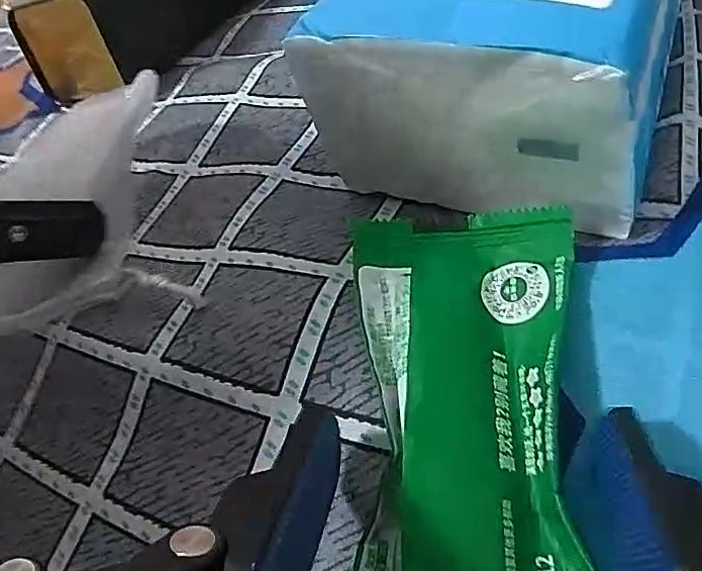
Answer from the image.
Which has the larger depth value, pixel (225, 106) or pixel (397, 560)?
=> Pixel (225, 106).
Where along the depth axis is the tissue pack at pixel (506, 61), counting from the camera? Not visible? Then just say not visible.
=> 12.5 cm.
